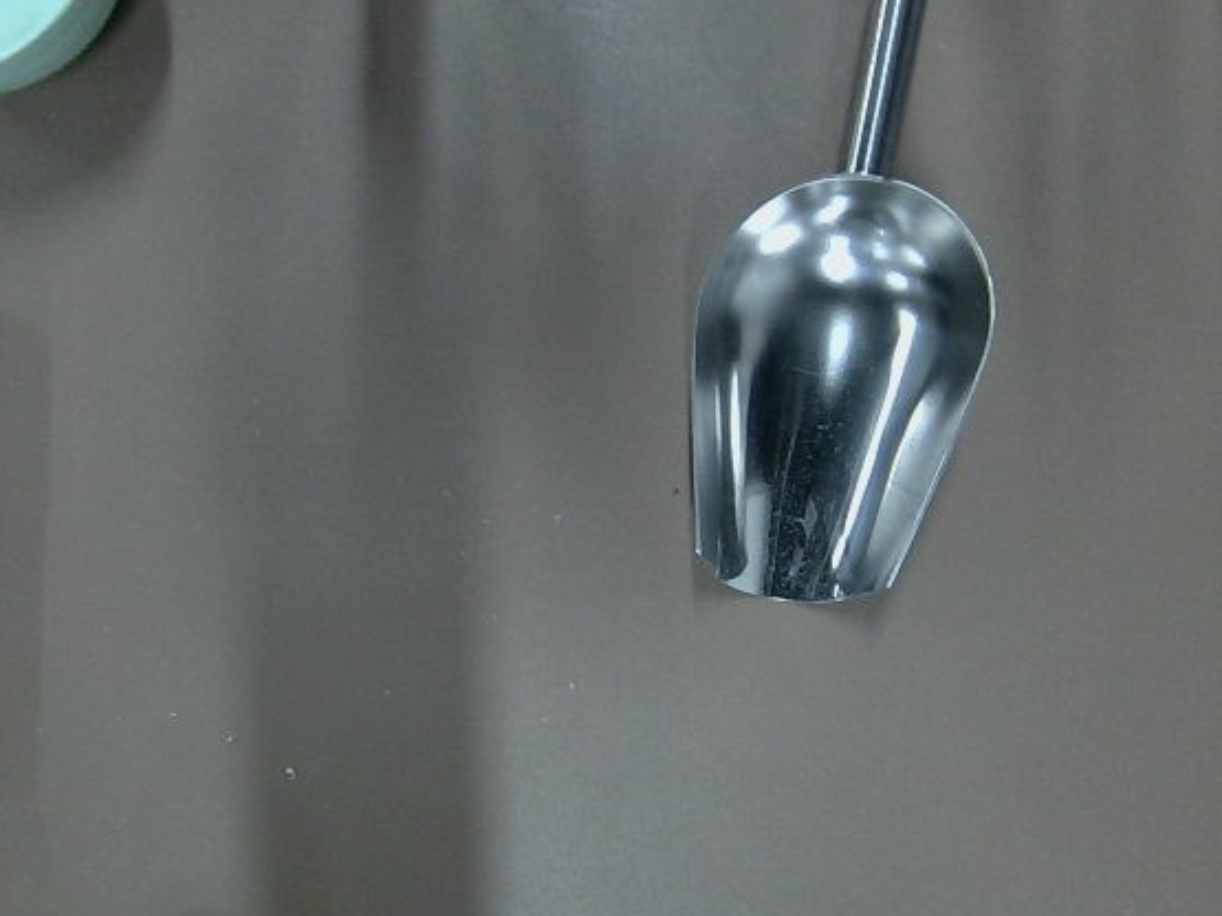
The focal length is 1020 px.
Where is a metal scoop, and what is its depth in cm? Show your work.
Pixel: (842, 335)
Endpoints: (724, 251), (988, 344)
Size in the image = sqrt((988 - 724)^2 + (344 - 251)^2) = 280 px
Real size ≈ 9.1 cm
Distance = focal length * real size / size in the image = 1020 * 9.1 / 280 = 33.1 cm
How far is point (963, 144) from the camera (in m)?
0.371
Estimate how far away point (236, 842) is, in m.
0.392
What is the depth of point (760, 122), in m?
0.377
